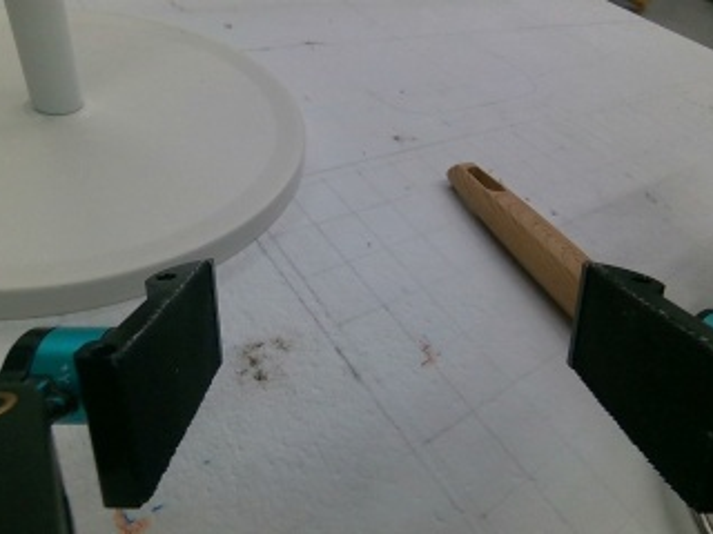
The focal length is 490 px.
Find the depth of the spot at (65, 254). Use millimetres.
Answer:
That's 151 millimetres.
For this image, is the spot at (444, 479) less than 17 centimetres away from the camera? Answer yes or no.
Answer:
yes
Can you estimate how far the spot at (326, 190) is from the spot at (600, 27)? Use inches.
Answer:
Estimated: 17.9 inches.
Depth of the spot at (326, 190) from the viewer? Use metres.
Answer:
I'd estimate 0.218 metres.
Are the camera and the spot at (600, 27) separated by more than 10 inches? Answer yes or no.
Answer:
yes
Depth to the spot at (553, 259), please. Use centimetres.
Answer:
Estimated at 19.0 centimetres.
